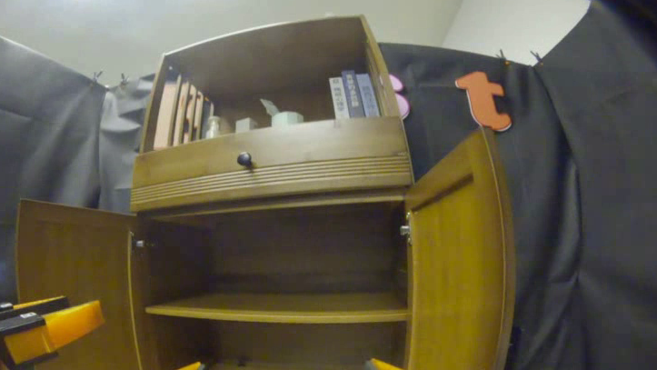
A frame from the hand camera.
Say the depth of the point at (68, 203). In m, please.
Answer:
0.656m
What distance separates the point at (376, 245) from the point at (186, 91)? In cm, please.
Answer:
83.5cm
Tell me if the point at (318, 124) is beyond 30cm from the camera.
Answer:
yes
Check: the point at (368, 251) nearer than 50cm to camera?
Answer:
no
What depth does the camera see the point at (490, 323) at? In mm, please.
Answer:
185mm
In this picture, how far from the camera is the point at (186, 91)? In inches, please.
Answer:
33.9in
